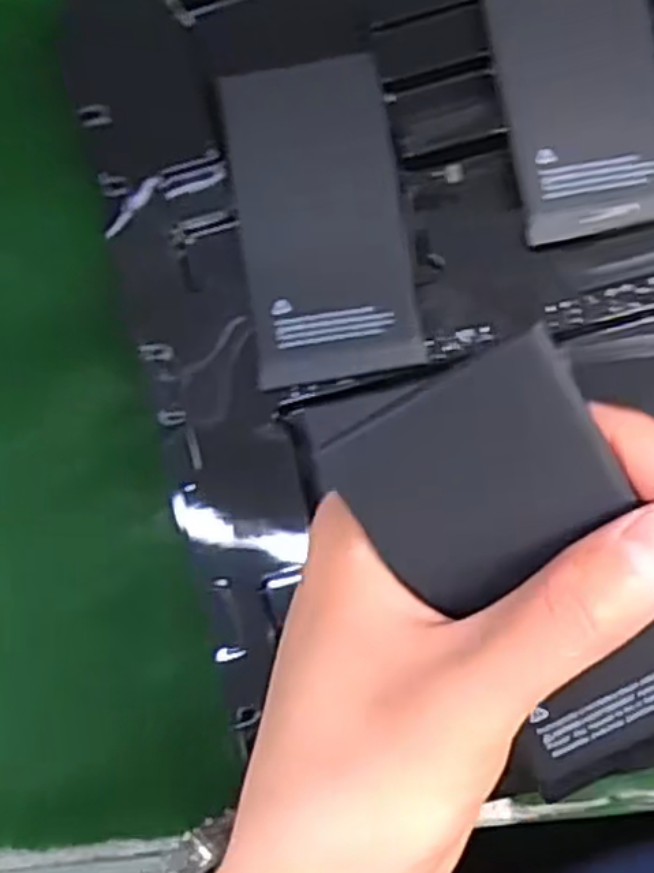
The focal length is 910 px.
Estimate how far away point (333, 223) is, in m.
0.271
